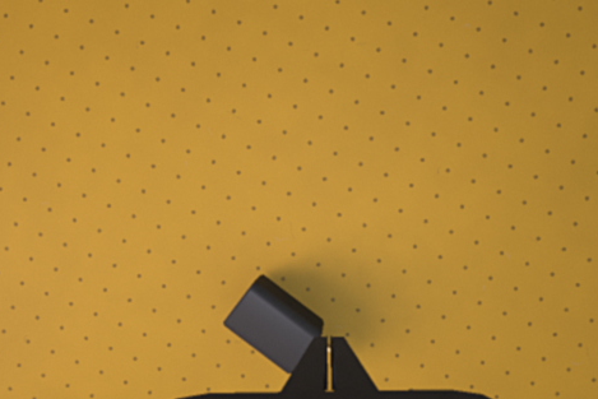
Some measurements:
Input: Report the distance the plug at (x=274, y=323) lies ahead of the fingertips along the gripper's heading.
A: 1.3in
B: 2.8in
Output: B
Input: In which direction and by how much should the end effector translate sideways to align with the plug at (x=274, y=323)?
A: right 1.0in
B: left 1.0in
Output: B
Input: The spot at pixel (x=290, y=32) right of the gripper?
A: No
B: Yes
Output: A
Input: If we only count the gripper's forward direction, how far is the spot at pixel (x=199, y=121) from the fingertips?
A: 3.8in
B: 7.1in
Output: A
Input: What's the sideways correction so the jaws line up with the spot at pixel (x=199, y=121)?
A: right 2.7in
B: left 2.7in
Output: B
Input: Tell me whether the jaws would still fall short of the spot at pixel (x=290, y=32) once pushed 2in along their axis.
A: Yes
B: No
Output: A
